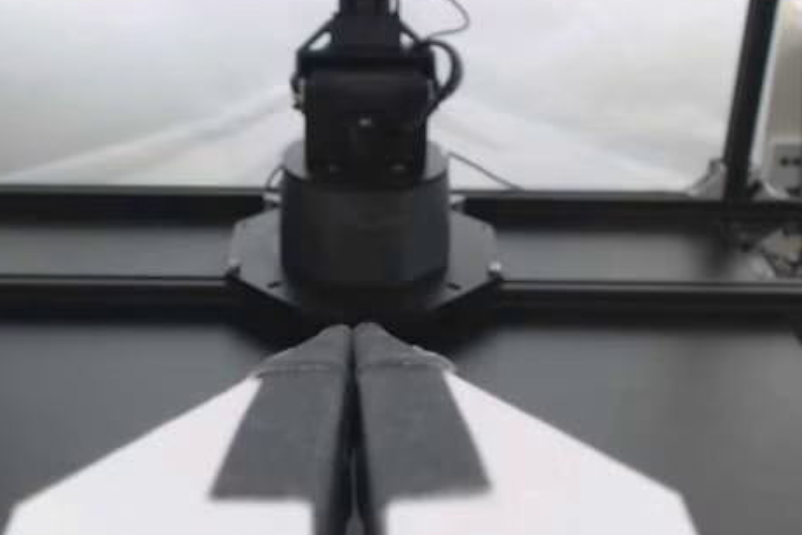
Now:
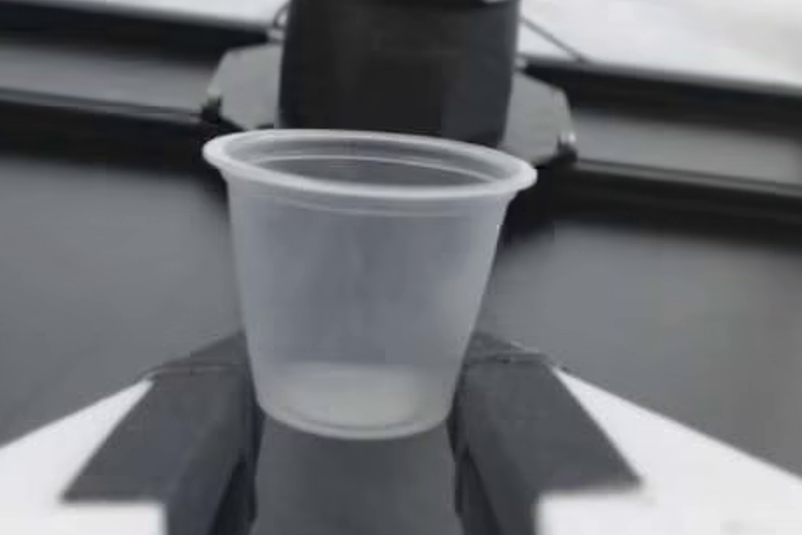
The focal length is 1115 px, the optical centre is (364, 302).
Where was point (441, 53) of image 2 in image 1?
[396, 221]
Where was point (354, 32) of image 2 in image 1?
[332, 213]
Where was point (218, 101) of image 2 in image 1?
[237, 268]
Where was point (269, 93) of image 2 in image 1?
[272, 254]
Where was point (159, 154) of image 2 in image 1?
[198, 312]
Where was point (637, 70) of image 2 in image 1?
[551, 193]
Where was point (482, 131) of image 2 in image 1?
[431, 270]
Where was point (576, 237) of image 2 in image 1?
[507, 343]
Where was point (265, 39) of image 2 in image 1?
[263, 203]
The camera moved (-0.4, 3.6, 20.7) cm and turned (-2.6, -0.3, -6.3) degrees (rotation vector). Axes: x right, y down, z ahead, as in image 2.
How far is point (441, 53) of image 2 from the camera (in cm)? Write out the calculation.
In image 1: (396, 221)
Lens distortion: small
With the camera's turn undone = (396, 221) rotated by (2.6, 0.3, 6.3) degrees = (414, 174)
Shift in y = 174 − 53 = 121 px
Pixels from centre = 174 − 302 = -128 px
Depth = (focal length × move down − pixels from centre × move ahead) / shift = (1115 × 3.6 − (-128) × 20.7) / 121 = (4014 − (-2649.6)) / 121 = 6663.6 / 121 = 55.1 cm
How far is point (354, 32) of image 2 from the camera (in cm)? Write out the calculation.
In image 1: (332, 213)
Lens distortion: small
With the camera's turn undone = (332, 213) rotated by (2.6, 0.3, 6.3) degrees = (350, 159)
Shift in y = 159 − 32 = 127 px
Pixels from centre = 159 − 302 = -143 px
Depth = (focal length × move down − pixels from centre × move ahead) / shift = (1115 × 3.6 − (-143) × 20.7) / 127 = (4014 − (-2960.1)) / 127 = 6974.1 / 127 = 54.9 cm
